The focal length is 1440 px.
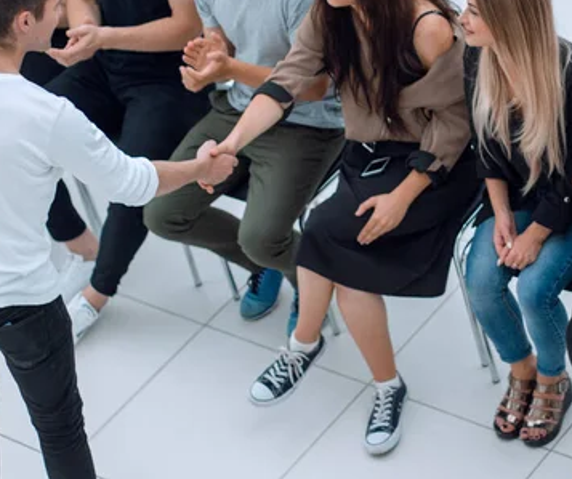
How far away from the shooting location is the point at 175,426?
3.55 m

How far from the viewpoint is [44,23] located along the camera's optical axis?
268 cm

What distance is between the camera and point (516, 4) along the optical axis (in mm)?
2863

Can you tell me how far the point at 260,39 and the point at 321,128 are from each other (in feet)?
0.89

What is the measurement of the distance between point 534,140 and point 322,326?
3.15ft

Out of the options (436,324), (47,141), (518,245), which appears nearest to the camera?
(47,141)

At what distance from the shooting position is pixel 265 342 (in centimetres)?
374

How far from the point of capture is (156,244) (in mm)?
4163

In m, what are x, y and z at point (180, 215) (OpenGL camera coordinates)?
(-0.26, 0.06, -3.57)

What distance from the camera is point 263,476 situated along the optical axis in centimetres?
337

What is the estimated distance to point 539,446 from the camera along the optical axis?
330 cm

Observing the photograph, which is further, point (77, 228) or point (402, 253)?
point (77, 228)

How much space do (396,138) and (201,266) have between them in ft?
3.12

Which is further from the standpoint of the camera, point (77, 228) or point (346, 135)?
point (77, 228)

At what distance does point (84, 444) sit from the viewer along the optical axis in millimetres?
3060

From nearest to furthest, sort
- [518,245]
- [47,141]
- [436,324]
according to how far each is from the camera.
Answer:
[47,141] < [518,245] < [436,324]

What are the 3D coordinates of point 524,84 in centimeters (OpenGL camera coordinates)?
(48, 31, -291)

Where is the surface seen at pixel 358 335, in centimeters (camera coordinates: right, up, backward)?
(17, -22, -336)

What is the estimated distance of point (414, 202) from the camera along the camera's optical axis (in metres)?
3.25

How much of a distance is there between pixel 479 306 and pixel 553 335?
0.56 feet

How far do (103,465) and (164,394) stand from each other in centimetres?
26

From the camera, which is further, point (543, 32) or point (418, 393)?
point (418, 393)

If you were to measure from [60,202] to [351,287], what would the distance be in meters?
1.09
